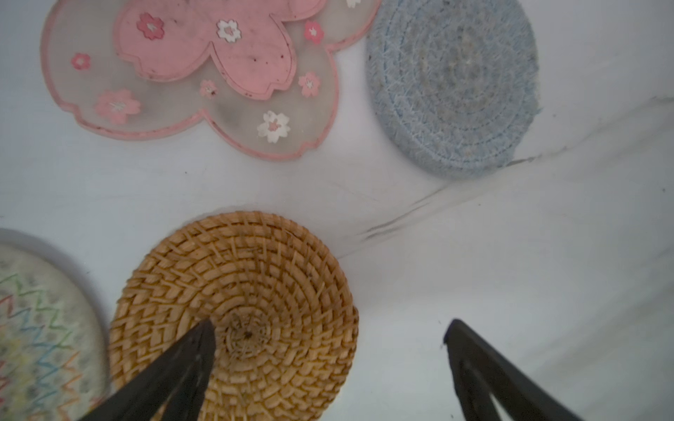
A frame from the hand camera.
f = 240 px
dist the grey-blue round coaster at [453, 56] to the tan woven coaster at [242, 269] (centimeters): 14.7
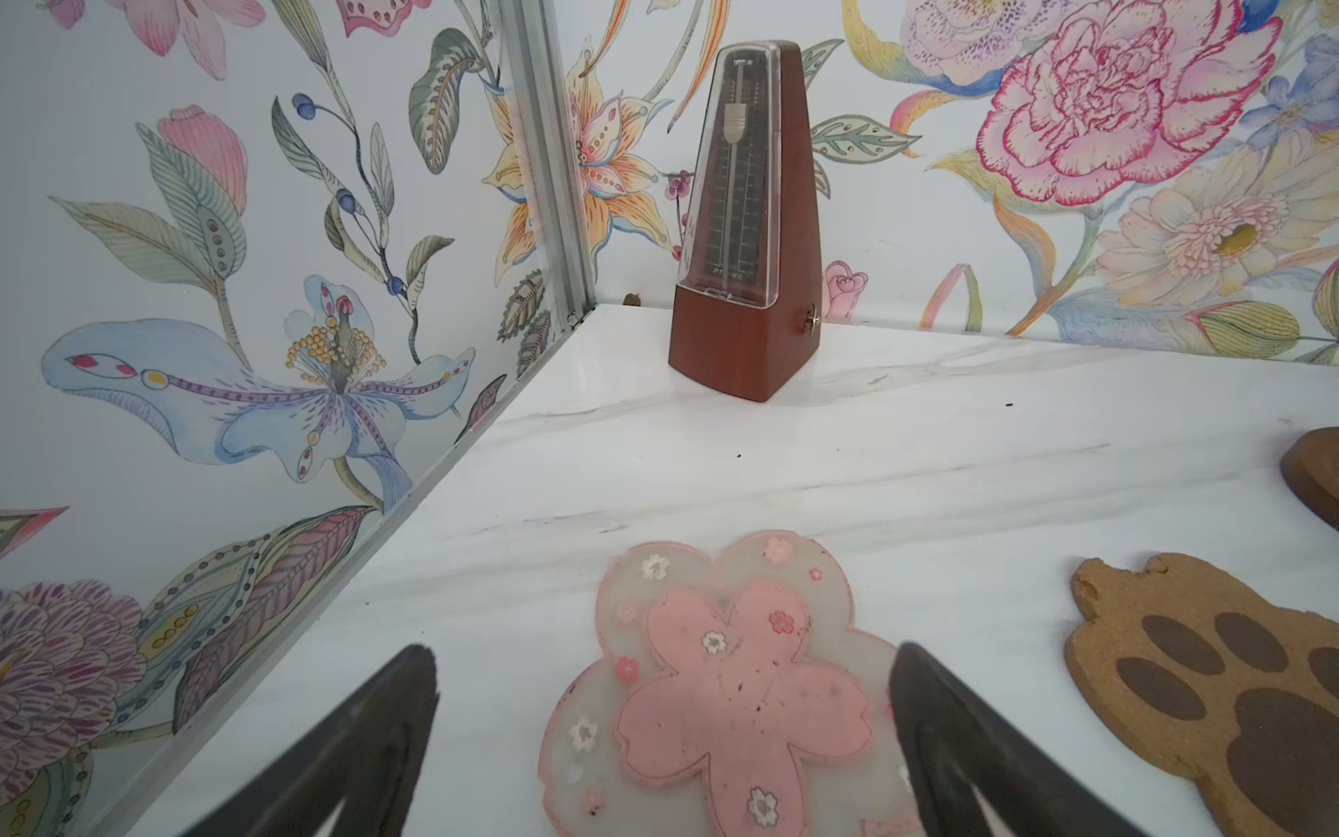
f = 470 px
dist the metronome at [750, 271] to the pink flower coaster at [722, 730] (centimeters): 24.5
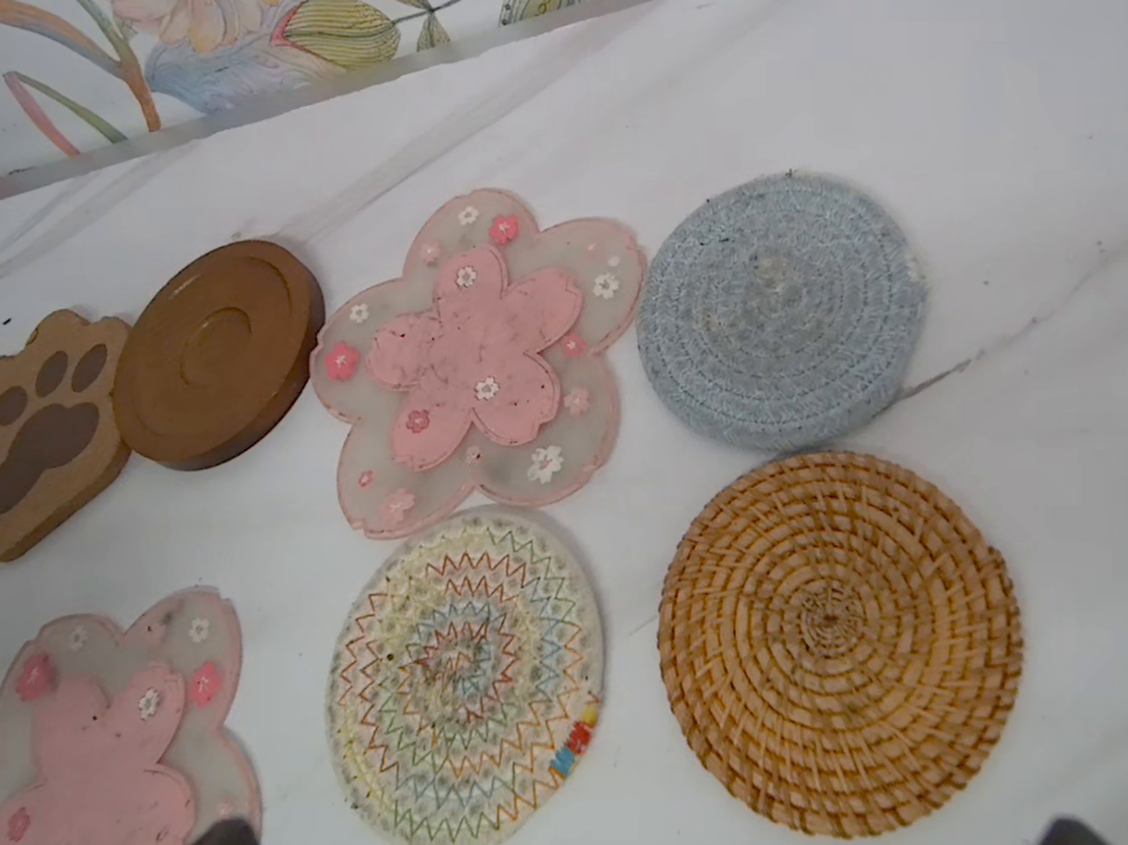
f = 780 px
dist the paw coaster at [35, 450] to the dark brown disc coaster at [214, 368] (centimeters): 10.6
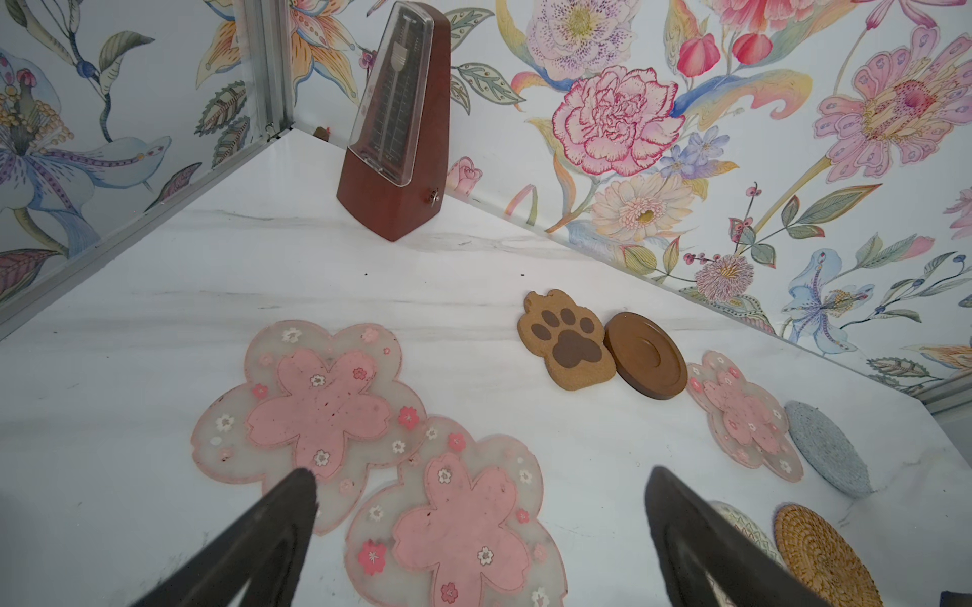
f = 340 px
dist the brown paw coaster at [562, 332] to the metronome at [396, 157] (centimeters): 25.3
